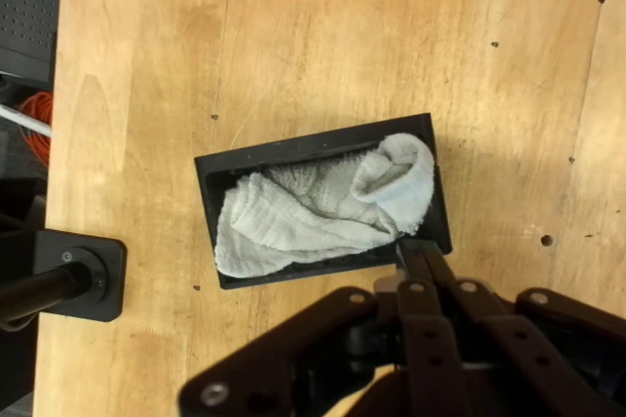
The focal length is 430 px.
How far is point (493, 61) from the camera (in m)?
0.35
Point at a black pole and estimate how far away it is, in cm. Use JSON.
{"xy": [7, 301], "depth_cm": 29.8}
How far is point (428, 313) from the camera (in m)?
0.11
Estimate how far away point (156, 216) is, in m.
0.38
